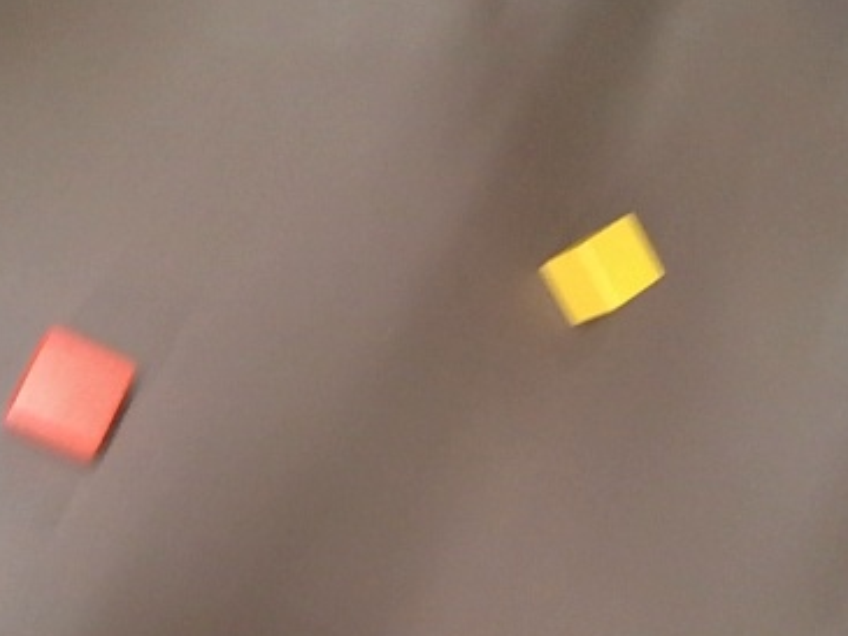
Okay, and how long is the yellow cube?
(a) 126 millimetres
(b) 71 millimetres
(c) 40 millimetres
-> b
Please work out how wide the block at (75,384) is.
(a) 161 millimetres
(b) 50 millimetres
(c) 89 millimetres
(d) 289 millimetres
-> b
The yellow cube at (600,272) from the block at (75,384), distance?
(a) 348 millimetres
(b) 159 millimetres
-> a
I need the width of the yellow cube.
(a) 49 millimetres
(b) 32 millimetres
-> a
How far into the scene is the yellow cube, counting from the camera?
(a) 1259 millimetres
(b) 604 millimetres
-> b
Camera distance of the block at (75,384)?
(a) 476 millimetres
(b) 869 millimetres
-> a
